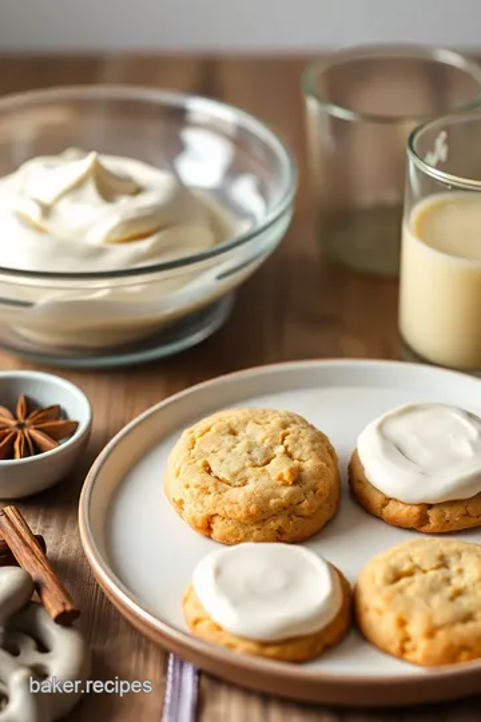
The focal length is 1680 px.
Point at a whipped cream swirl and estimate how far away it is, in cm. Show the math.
Position in the image: (267, 590)
Opposite edges: (193, 582), (341, 598)
Apparent size = √((341 - 193)² + (598 - 582)²) = 149 px
Actual size ≈ 5.6 cm
Depth = focal length · actual size / apparent size = 1680 · 5.6 / 149 = 63.1 cm
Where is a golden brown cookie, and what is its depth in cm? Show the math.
Position in the image: (254, 476)
Opposite edges: (166, 473), (338, 482)
Apparent size = √((338 - 166)² + (482 - 473)²) = 172 px
Actual size ≈ 7.2 cm
Depth = focal length · actual size / apparent size = 1680 · 7.2 / 172 = 70.3 cm
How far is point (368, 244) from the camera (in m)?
0.921
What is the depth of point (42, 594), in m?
0.658
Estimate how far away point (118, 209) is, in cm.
81.1
